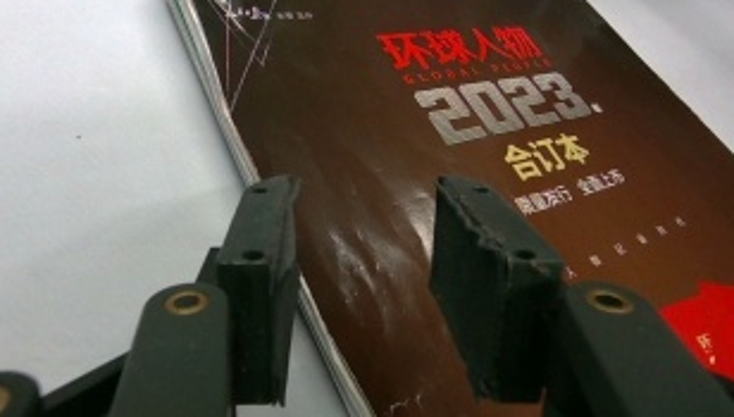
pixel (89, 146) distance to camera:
12.3 centimetres.
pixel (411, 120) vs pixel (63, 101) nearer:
Pixel (63, 101).
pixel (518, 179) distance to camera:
16.9 centimetres.
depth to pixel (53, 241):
10.8 centimetres.
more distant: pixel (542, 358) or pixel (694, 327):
Pixel (694, 327).
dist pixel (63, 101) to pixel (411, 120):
10.0 centimetres.
